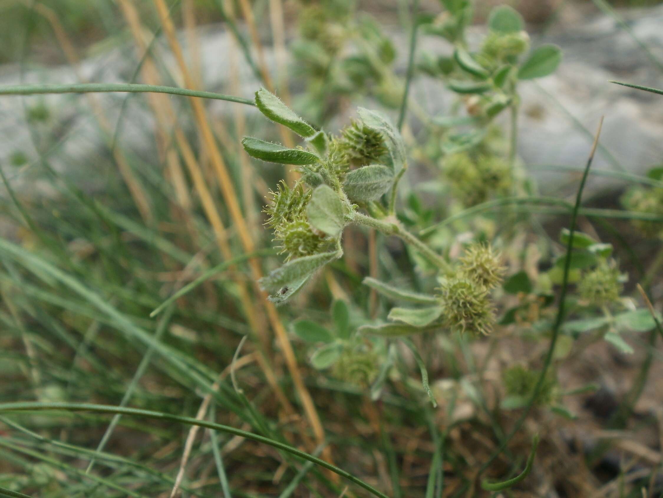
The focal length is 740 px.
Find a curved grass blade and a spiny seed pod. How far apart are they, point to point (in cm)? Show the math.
Curved grass blade: pixel (211, 274), depth ≈ 10.8 cm
Spiny seed pod: pixel (466, 305), depth ≈ 9.2 cm
Gap in the image plane ≈ 3.5 cm
Depth gap = 10.8 - 9.2 = 1.6 cm
Distance = √(gap in the image plane² + depth gap²) = √(3.5² + 1.6²) = 3.8 cm
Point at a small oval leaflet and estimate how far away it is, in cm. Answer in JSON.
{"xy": [277, 152], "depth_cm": 8.0}
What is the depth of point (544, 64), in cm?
10.7
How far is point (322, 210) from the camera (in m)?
0.08
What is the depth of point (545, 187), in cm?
14.5
